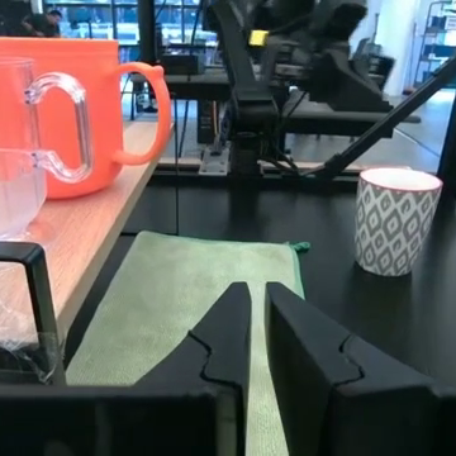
Left or right of the claw is the orange mug at pixel [58, 107]?
(a) left
(b) right
=> a
How far ahead along the tool axis is the orange mug at pixel [58, 107] from the TCP?
(a) 88 mm
(b) 126 mm
(c) 181 mm
(d) 259 mm
=> b
